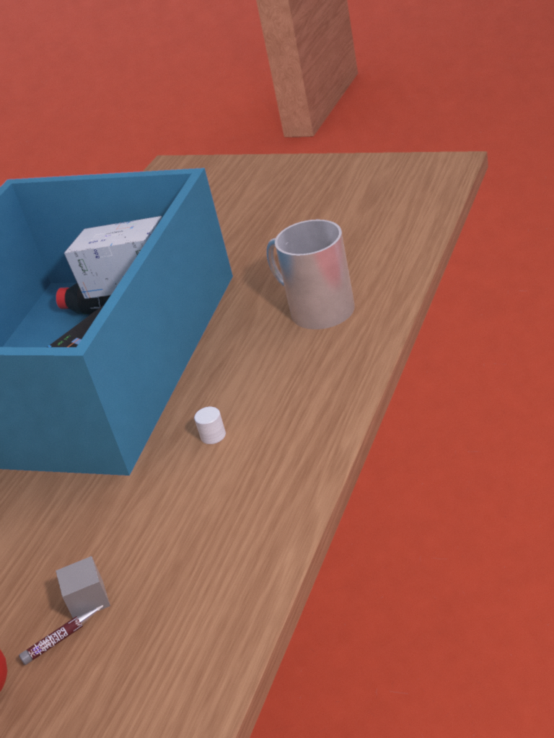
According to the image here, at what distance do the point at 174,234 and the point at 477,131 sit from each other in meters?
2.29

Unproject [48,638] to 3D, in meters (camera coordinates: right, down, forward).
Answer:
(-0.214, 0.253, 0.934)

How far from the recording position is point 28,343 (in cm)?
136.7

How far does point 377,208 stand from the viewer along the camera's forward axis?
1480mm

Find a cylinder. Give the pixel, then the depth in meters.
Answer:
[210,425], 1.111 meters

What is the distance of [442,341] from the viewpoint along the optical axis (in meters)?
2.43

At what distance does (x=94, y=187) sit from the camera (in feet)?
4.45

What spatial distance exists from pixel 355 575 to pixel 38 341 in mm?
840

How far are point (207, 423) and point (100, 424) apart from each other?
118 millimetres

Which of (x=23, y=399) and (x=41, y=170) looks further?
(x=41, y=170)

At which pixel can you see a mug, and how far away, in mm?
(313, 273), 1214 mm

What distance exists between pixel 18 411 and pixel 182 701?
0.39 m

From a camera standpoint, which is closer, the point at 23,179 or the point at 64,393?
the point at 64,393

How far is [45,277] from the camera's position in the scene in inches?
57.97

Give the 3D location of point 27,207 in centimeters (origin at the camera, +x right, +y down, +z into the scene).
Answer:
(-35.3, -22.8, 140.7)

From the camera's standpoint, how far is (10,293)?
138.9 centimetres

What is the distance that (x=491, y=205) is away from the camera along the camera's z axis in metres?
2.89

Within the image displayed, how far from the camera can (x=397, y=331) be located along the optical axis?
4.033ft

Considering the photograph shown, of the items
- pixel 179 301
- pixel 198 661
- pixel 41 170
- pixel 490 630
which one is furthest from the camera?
pixel 41 170
